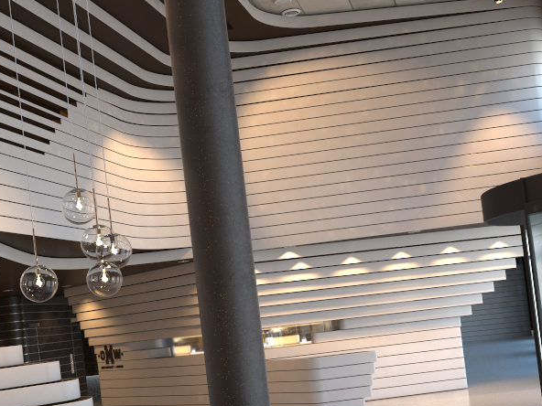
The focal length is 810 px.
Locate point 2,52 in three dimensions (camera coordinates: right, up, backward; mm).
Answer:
(-3147, 1763, -9478)

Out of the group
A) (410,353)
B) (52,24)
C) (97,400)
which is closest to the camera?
(52,24)

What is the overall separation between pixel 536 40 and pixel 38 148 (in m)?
7.89

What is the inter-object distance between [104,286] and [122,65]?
8.44 metres

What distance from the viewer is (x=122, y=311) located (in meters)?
15.4

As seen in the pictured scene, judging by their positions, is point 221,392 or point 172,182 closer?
point 221,392

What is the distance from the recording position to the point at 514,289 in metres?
28.7

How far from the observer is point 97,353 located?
52.9ft

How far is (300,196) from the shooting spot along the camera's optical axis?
510 inches

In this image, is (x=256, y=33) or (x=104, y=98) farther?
(x=256, y=33)

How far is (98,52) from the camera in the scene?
36.0 feet

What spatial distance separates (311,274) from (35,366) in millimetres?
7214

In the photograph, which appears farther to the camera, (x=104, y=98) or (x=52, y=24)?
(x=104, y=98)

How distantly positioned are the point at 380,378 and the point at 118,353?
521 cm

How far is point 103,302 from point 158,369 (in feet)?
6.25

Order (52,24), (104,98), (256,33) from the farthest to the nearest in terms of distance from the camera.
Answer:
(256,33) → (104,98) → (52,24)

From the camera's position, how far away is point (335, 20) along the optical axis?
12.9 meters

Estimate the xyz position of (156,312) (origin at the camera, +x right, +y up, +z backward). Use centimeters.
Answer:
(-213, -202, -1479)

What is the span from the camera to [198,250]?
4933 millimetres

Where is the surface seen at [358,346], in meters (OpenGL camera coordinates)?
(1.50, -2.46, -13.88)

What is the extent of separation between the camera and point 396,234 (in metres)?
13.2

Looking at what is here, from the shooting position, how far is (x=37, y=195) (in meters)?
9.54

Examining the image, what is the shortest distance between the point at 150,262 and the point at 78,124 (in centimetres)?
282
